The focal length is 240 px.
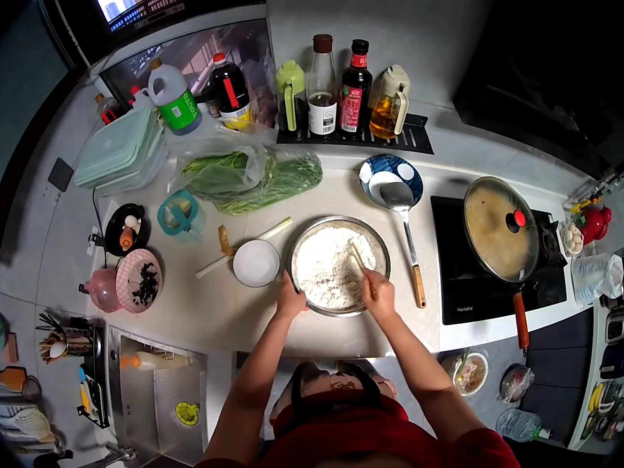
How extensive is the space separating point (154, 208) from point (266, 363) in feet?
2.31

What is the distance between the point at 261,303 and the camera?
0.65 meters

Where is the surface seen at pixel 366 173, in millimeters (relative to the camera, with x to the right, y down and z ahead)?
(167, -184, 710)

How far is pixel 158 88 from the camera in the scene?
514 millimetres

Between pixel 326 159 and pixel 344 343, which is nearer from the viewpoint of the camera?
pixel 344 343

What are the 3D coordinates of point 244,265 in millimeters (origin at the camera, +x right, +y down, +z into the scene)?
(-177, 83, 609)

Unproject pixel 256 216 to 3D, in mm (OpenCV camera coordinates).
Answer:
(-173, -55, 737)

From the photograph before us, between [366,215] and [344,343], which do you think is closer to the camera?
[344,343]

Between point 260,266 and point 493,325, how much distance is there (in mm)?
776

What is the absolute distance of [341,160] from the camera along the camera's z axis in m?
0.74

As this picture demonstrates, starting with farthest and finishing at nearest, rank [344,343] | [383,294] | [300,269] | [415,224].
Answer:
[415,224]
[300,269]
[344,343]
[383,294]

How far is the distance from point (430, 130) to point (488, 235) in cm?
34.3

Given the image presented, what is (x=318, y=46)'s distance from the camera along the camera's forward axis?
1.122 ft

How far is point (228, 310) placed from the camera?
637mm

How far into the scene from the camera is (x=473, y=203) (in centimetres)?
57.5

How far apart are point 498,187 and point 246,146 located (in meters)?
0.73

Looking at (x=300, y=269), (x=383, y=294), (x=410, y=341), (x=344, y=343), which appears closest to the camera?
(x=410, y=341)

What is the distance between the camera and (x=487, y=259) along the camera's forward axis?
1.744 ft

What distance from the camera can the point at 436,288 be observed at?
2.127ft

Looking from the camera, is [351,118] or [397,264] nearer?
[351,118]

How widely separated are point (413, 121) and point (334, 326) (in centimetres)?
60.6

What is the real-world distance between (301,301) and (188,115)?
0.65 metres

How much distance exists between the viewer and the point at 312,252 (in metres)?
0.69
